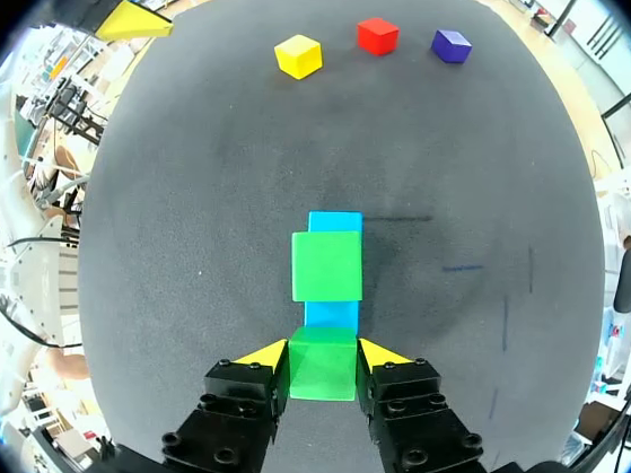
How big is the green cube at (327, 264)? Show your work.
True size: about 2.9 cm
Edges: (327, 231), (327, 300)
Size in pixels = 300 - 231 = 69 px
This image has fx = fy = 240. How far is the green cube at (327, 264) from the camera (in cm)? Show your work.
Distance from the camera = focal length * true size / size in pixels = 240 * 2.9 / 69 = 10.1 cm
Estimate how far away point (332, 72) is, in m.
0.17
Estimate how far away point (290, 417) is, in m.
0.15
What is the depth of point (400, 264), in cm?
15.7
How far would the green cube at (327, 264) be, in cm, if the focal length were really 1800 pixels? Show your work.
Distance from the camera = focal length * true size / size in pixels = 1800 * 2.9 / 69 = 75.7 cm
